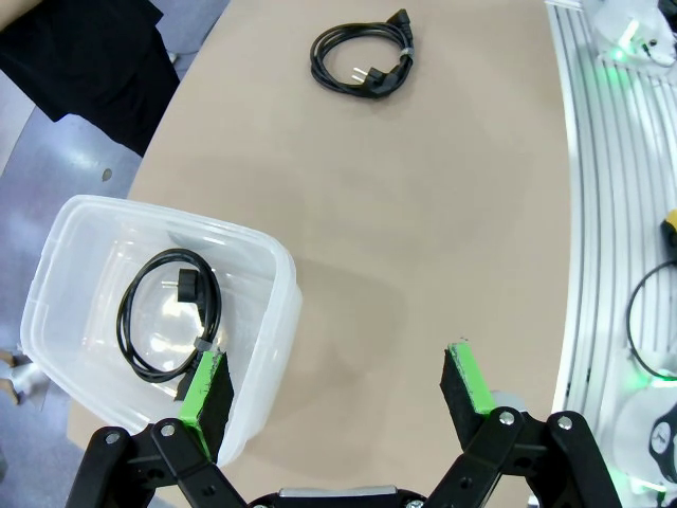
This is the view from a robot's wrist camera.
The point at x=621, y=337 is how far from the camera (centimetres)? 45.1cm.
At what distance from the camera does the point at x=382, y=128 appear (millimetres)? 459mm.
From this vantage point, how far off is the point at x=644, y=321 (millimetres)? 445mm.
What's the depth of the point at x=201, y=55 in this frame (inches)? 23.0in.
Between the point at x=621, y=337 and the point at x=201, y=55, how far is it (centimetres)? 82.7cm.
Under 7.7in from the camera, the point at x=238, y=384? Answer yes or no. No.
